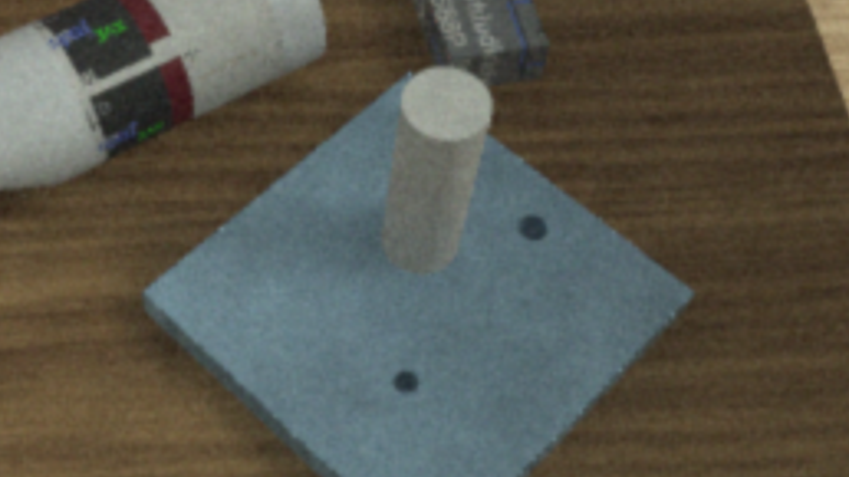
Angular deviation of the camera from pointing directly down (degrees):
32
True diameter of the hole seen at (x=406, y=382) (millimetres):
7
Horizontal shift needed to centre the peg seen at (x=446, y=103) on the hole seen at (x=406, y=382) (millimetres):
46
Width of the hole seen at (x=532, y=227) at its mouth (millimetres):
9
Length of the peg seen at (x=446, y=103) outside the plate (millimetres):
67
